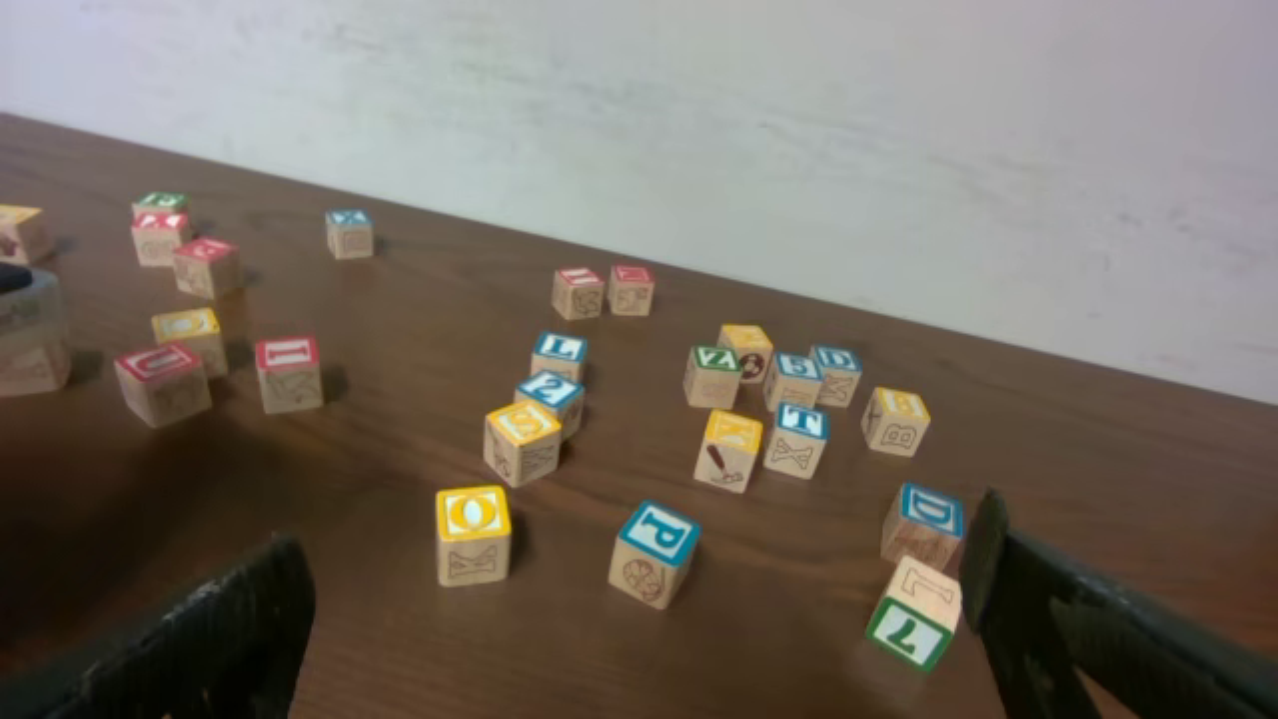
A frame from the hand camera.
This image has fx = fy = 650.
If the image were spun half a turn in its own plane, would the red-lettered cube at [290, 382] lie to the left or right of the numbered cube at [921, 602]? Right.
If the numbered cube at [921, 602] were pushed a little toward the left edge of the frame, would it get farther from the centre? No.
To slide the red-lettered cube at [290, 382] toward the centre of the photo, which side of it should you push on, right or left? Left.
